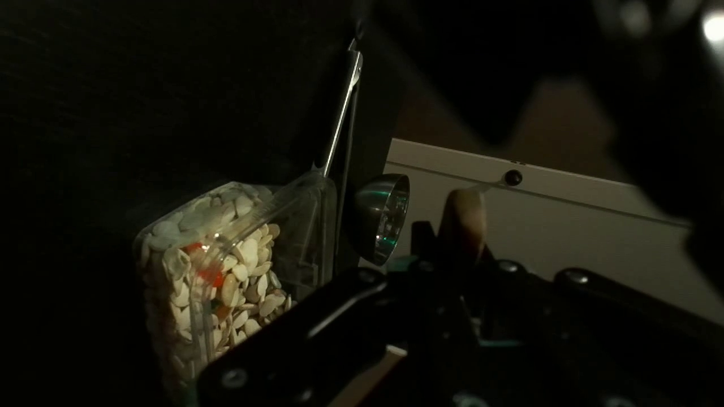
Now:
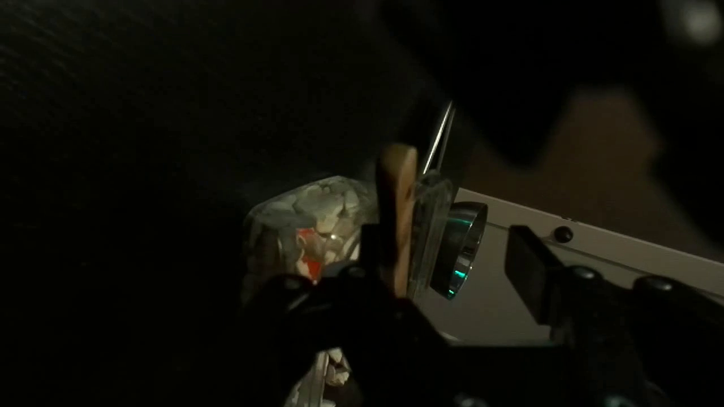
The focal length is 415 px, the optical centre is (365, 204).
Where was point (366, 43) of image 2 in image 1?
[237, 58]
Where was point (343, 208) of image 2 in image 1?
[235, 213]
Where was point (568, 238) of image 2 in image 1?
[517, 181]
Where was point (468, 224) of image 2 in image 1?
[386, 195]
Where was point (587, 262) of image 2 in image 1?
[536, 202]
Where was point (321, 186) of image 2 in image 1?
[211, 197]
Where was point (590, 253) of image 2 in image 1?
[539, 192]
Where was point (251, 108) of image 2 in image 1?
[115, 149]
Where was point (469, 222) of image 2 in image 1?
[387, 193]
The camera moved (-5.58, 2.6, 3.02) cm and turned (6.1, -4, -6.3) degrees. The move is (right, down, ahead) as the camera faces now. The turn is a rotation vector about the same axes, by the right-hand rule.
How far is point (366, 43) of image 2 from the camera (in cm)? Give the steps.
Same point in image 1: (237, 58)
Lens distortion: small
Corrected for the turn = (237, 58) rotated by (-6.1, 4, 6.3) degrees = (285, 97)
Parallax in x = 285 − 366 = -81 px
Pixels from centre = 285 − 365 = -80 px
Depth = (focal length × move right − pixels from centre × move ahead) / parallax = (415 × (-5.58) − (-80) × 3.02) / (-81) = (-2315.7 − (-241.6)) / (-81) = -2074.1 / (-81) = 25.6 cm
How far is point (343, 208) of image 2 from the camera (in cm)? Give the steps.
Same point in image 1: (235, 213)
Lens distortion: small
Corrected for the turn = (235, 213) rotated by (-6.1, 4, 6.3) degrees = (263, 244)
Parallax in x = 263 − 343 = -80 px
Pixels from centre = 263 − 365 = -102 px
Depth = (focal length × move right − pixels from centre × move ahead) / parallax = (415 × (-5.58) − (-102) × 3.02) / (-80) = (-2315.7 − (-308.04)) / (-80) = -2007.66 / (-80) = 25.1 cm
